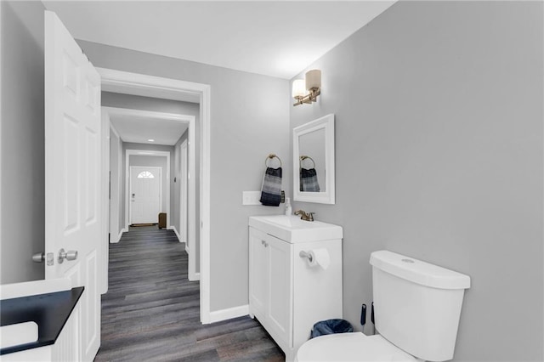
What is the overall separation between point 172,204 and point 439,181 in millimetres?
6927

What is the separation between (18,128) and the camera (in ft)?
4.33

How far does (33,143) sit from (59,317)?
103 centimetres

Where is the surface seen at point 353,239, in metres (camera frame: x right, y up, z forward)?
(0.55, -0.40, 1.88)

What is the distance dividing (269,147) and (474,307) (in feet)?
6.28

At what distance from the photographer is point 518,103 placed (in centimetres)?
104

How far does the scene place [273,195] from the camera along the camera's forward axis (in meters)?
2.52

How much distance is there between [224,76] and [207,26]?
62 centimetres

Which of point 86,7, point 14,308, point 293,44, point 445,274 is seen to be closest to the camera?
point 14,308

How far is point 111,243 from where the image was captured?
5508 millimetres

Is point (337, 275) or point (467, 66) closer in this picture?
point (467, 66)

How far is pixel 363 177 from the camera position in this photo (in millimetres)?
1808

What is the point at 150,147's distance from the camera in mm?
7301

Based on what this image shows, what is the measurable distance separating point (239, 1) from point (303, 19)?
1.37ft

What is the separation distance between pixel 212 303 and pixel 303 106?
6.29 feet

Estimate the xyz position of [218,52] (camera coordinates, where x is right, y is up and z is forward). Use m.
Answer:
(-0.43, 1.02, 2.20)

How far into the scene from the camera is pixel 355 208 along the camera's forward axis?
6.14ft

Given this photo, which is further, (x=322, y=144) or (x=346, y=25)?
(x=322, y=144)

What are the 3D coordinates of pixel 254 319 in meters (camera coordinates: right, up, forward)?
(-0.15, -1.22, 2.45)

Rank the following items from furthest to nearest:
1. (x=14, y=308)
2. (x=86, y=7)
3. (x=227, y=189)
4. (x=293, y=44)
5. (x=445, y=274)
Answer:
(x=227, y=189)
(x=293, y=44)
(x=86, y=7)
(x=445, y=274)
(x=14, y=308)

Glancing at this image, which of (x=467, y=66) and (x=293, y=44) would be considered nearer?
(x=467, y=66)

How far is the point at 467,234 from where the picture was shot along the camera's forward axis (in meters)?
1.21

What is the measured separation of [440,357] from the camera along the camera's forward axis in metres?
1.20
